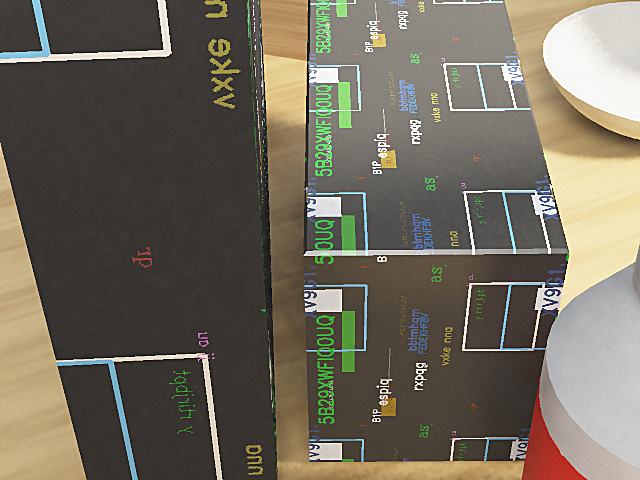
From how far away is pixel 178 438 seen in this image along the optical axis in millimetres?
262

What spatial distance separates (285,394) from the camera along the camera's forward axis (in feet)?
1.02

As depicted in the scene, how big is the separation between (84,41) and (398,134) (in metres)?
0.10

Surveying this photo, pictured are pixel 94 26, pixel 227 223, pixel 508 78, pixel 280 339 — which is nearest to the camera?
pixel 94 26

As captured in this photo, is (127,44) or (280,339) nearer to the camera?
(127,44)

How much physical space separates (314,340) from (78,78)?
94 millimetres

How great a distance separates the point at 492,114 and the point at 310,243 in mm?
68

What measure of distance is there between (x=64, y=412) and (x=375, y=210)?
0.12m

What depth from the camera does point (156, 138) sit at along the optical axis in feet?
0.67

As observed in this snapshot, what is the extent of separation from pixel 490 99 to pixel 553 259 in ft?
0.20

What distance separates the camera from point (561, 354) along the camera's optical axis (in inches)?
8.23

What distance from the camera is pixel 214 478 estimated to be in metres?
0.27

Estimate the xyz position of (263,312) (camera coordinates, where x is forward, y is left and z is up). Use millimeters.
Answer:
(236, 12, -16)

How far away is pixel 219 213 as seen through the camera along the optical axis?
0.22 metres

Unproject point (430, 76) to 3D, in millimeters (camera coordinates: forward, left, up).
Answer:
(295, -30, 45)

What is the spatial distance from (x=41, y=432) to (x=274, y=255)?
96 millimetres

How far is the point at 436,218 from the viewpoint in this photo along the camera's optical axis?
25.0cm

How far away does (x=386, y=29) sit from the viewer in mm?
314

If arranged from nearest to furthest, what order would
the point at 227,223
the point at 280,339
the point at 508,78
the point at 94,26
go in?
the point at 94,26 → the point at 227,223 → the point at 508,78 → the point at 280,339

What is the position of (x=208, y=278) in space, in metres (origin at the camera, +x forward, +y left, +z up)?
(0.228, 0.024, -0.008)

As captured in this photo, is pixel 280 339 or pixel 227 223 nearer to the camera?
pixel 227 223

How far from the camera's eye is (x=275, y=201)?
0.38m

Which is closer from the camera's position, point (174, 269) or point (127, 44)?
point (127, 44)
